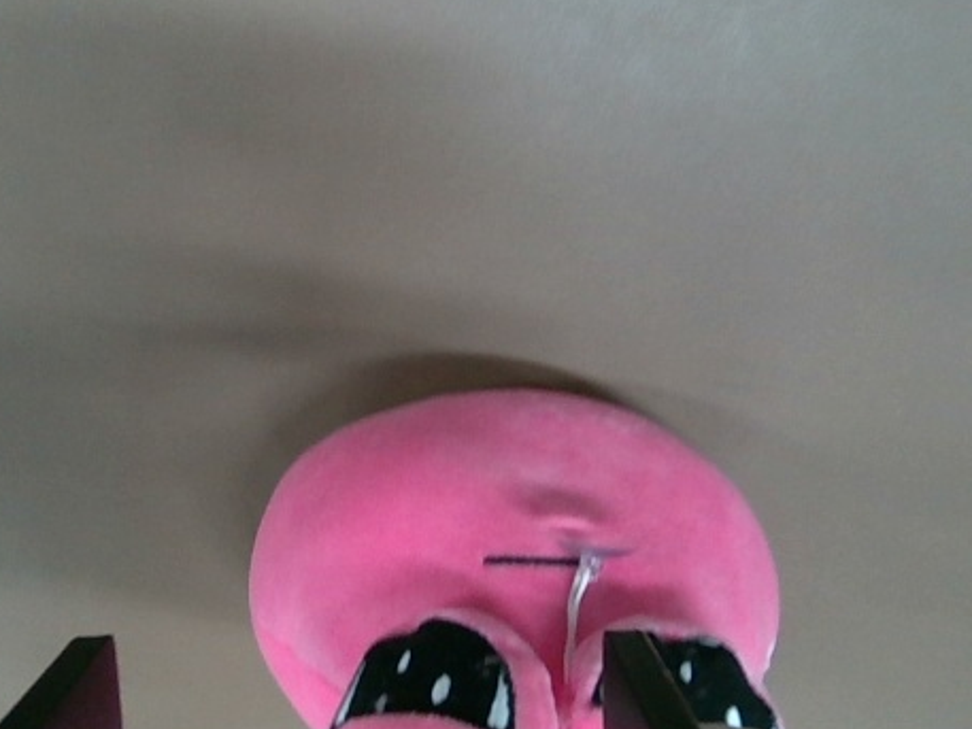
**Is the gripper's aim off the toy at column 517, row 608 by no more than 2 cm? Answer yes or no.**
no

